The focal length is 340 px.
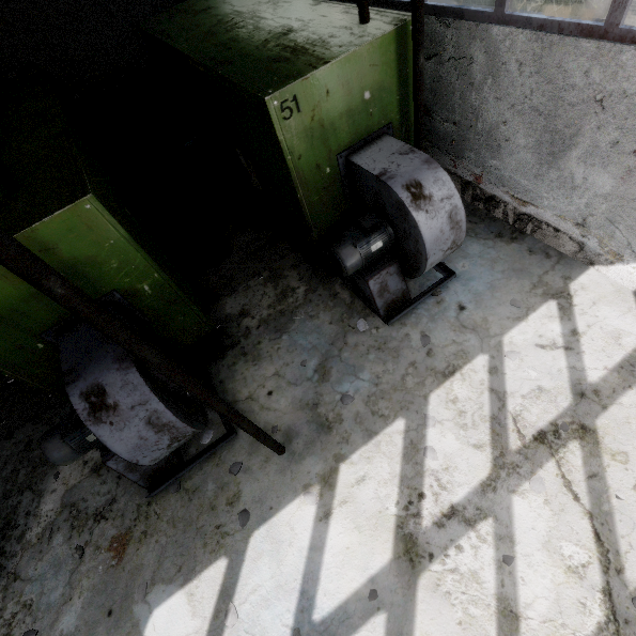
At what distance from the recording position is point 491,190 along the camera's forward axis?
5.55m

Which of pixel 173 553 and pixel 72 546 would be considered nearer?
pixel 173 553

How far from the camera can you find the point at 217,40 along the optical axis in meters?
5.00

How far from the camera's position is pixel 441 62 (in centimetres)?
493

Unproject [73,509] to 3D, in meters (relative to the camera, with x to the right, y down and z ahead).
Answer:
(-3.32, 2.60, 4.75)

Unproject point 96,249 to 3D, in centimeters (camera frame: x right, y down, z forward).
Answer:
(-226, -70, 354)

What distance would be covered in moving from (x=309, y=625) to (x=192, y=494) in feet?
6.54

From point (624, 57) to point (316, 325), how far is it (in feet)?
14.9

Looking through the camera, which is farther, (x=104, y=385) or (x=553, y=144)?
(x=553, y=144)

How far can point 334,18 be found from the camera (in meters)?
4.32

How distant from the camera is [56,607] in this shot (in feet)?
13.5

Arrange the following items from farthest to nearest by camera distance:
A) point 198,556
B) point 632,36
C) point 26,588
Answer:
point 26,588
point 198,556
point 632,36

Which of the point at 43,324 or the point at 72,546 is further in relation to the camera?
the point at 72,546

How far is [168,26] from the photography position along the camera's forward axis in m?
6.21

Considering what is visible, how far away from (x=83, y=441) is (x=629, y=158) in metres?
6.78

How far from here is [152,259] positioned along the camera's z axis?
3939 mm

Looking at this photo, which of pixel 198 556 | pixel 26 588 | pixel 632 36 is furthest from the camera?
pixel 26 588

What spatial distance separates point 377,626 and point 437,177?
4722 millimetres

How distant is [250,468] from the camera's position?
14.6 ft

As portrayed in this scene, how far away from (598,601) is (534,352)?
8.19 feet

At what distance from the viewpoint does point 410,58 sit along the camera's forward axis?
4038mm

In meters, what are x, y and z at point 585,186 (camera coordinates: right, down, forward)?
(3.38, -1.66, 4.23)

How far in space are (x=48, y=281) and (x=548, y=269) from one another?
19.0ft
